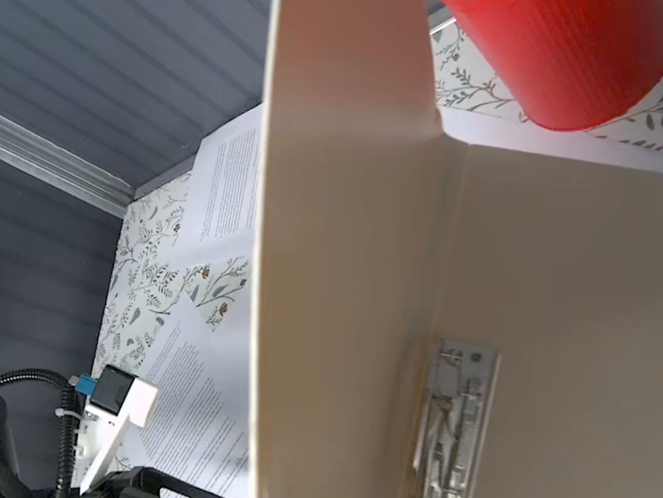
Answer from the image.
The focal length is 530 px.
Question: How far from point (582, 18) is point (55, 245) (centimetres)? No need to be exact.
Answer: 82 centimetres.

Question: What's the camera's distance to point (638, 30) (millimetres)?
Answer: 372 millimetres.

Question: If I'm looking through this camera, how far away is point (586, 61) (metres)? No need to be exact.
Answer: 0.37 metres.

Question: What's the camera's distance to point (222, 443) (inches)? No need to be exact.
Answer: 22 inches.

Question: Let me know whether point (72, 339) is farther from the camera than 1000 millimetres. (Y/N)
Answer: N.

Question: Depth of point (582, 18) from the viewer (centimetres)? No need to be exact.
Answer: 35 centimetres.

